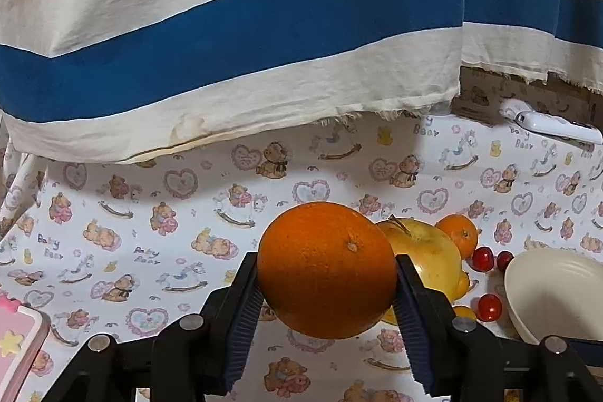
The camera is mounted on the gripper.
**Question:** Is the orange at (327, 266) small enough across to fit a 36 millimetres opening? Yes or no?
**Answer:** no

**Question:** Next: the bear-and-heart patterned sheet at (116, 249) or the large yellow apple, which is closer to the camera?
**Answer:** the large yellow apple

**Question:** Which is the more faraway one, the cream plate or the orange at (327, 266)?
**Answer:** the cream plate

